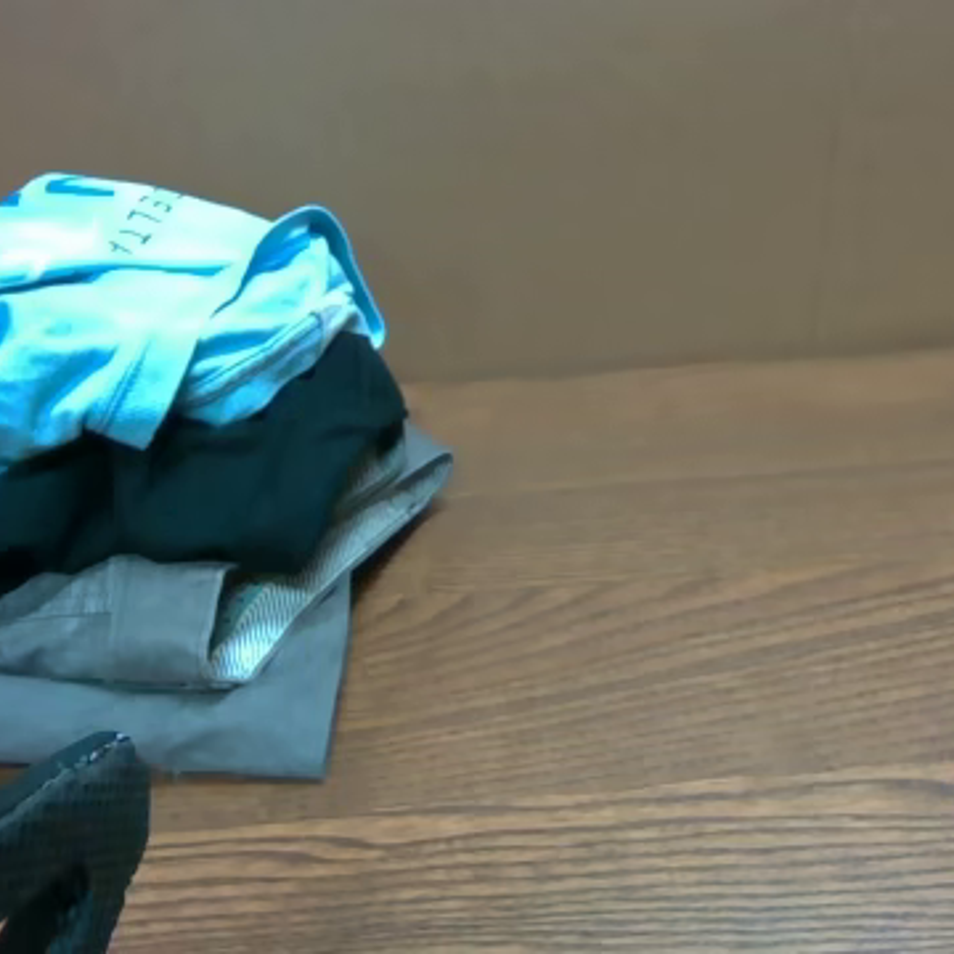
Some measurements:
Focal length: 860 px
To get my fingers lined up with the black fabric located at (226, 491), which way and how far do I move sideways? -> 12.6cm to the left
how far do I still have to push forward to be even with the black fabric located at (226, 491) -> 21.5cm
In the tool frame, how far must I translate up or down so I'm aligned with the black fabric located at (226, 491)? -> 7.4cm down
